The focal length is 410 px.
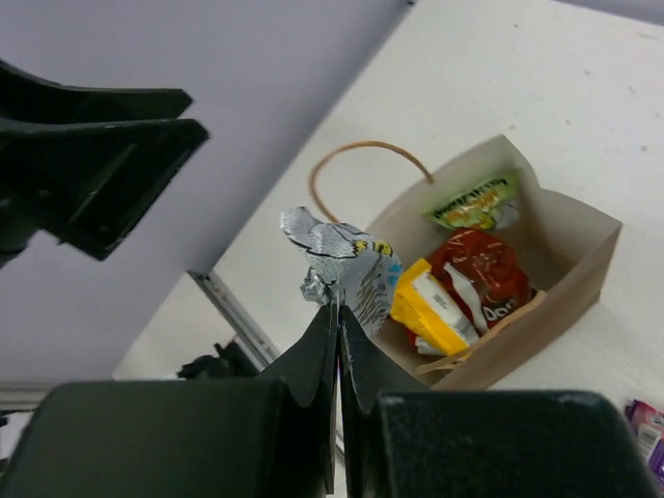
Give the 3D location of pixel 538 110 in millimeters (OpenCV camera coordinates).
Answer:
(284, -207, 579)

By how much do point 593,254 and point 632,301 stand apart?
0.870 feet

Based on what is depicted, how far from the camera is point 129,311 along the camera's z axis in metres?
0.78

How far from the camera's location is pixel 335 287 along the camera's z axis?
0.502ft

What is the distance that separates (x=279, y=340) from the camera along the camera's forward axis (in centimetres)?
67.4

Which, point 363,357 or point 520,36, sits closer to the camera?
point 363,357

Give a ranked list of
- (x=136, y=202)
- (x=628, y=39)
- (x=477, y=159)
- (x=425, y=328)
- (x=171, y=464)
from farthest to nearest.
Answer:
(x=628, y=39) > (x=425, y=328) > (x=477, y=159) > (x=136, y=202) > (x=171, y=464)

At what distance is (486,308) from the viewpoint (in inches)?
14.33

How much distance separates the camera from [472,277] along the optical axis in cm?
35.9

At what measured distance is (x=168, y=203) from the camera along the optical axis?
70.6 centimetres

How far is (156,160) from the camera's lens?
20.2 centimetres

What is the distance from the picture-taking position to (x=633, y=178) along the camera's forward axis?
49.8 cm

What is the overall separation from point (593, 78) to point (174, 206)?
0.68 meters

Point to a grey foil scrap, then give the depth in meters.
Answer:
(348, 259), 0.150 meters

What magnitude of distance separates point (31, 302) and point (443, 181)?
26.13 inches

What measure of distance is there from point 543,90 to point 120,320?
0.82 meters

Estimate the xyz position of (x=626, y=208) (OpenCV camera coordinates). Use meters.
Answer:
(0.349, -0.058, 0.493)

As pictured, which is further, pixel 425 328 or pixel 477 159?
pixel 425 328
